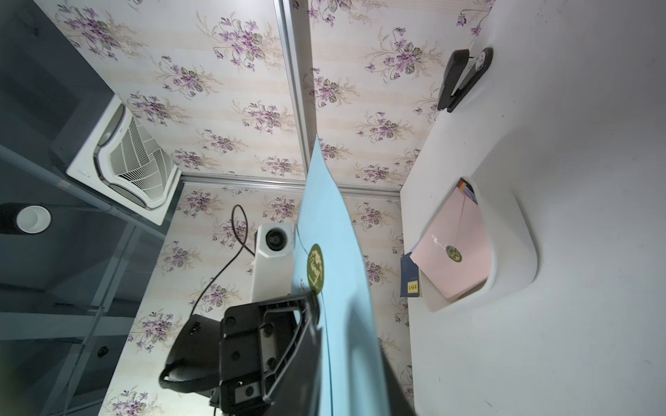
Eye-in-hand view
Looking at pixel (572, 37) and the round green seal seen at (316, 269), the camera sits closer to the round green seal seen at (316, 269).
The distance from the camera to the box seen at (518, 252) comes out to 27 cm.
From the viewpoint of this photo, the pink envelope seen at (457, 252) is 37 cm away.
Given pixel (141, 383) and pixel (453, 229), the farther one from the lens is pixel (141, 383).
